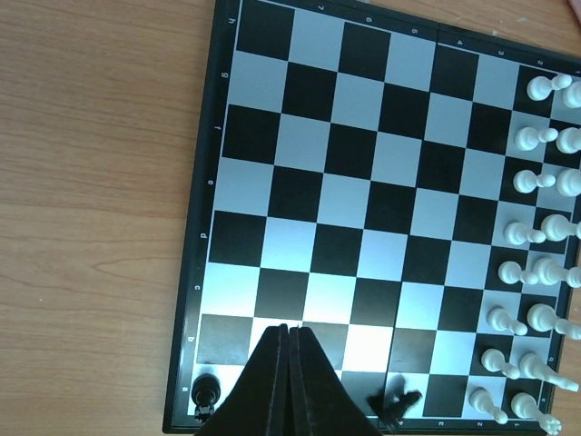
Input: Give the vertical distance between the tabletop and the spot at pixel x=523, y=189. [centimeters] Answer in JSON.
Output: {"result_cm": 2.1}
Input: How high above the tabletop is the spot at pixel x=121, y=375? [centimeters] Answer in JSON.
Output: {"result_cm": 0.0}
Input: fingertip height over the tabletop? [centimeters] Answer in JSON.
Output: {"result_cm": 14.2}
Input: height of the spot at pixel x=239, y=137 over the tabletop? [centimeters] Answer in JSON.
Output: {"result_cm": 1.6}
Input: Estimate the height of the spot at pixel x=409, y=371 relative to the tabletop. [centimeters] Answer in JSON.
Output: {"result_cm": 1.6}
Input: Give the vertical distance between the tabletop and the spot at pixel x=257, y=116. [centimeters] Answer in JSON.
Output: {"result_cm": 1.6}
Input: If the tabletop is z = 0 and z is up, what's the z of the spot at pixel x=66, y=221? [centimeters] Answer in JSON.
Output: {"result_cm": 0.0}
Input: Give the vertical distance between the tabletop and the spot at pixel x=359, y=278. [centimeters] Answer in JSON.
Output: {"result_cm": 1.7}
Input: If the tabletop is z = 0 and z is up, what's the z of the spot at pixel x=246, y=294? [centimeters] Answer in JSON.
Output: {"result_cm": 1.6}
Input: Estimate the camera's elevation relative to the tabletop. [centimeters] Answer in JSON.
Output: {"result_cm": 23.3}
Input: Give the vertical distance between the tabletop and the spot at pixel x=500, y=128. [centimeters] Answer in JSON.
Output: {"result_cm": 1.7}
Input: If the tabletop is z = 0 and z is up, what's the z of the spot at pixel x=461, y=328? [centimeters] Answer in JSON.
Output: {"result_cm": 1.6}
